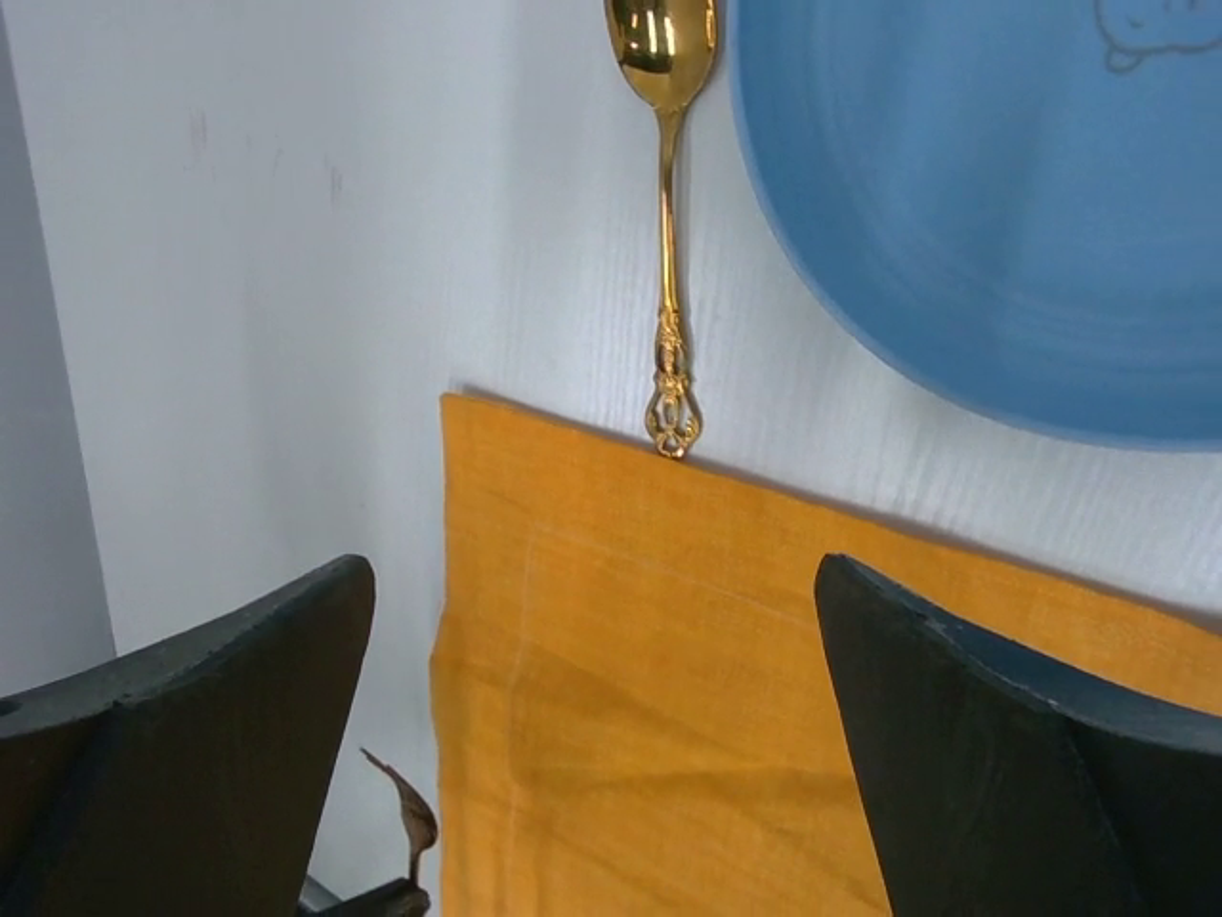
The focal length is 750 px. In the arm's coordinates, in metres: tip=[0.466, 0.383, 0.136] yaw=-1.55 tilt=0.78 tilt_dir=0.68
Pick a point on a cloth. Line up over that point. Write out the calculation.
Cloth: pixel (638, 721)
Spot straight below the gripper: (776, 447)
Error right in the picture ≈ -0.051 m
Error up in the picture ≈ -0.122 m
Picture right, in the arm's axes = (cos(yaw), sin(yaw)) = (cos(-1.55), sin(-1.55)) = (0.021, -1.000)
Picture up, in the arm's axes = (-sin(yaw), cos(yaw)) = (1.000, 0.021)
Move = error right × picture right + error up × picture up = -0.051 × (0.021, -1.000) + (-0.122) × (1.000, 0.021) = (-0.123, 0.048) m
Target = tip + move = (0.466, 0.383) + (-0.123, 0.048) = (0.343, 0.431) m
Length of the move = √((-0.123)² + 0.048²) = 0.132 m
Lined up before the move (within 0.02 m)? 0.132 ≥ 0.02, so no
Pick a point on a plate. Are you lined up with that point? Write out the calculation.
Plate: pixel (986, 180)
Spot straight below the gripper: (776, 447)
Error right in the picture ≈ 0.052 m
Error up in the picture ≈ 0.079 m
Picture right, in the arm's axes = (cos(yaw), sin(yaw)) = (cos(-1.55), sin(-1.55)) = (0.021, -1.000)
Picture up, in the arm's axes = (-sin(yaw), cos(yaw)) = (1.000, 0.021)
Move = error right × picture right + error up × picture up = 0.052 × (0.021, -1.000) + 0.079 × (1.000, 0.021) = (0.080, -0.050) m
Target = tip + move = (0.466, 0.383) + (0.080, -0.050) = (0.546, 0.333) m
Length of the move = √(0.080² + (-0.050)²) = 0.094 m
Lined up (within 0.02 m)? 0.094 ≥ 0.02, so no
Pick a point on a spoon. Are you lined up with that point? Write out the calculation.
Spoon: pixel (663, 39)
Spot straight below the gripper: (776, 447)
Error right in the picture ≈ -0.035 m
Error up in the picture ≈ 0.118 m
Picture right, in the arm's axes = (cos(yaw), sin(yaw)) = (cos(-1.55), sin(-1.55)) = (0.021, -1.000)
Picture up, in the arm's axes = (-sin(yaw), cos(yaw)) = (1.000, 0.021)
Move = error right × picture right + error up × picture up = -0.035 × (0.021, -1.000) + 0.118 × (1.000, 0.021) = (0.117, 0.037) m
Target = tip + move = (0.466, 0.383) + (0.117, 0.037) = (0.583, 0.420) m
Length of the move = √(0.117² + 0.037²) = 0.123 m
Lined up (within 0.02 m)? 0.123 ≥ 0.02, so no
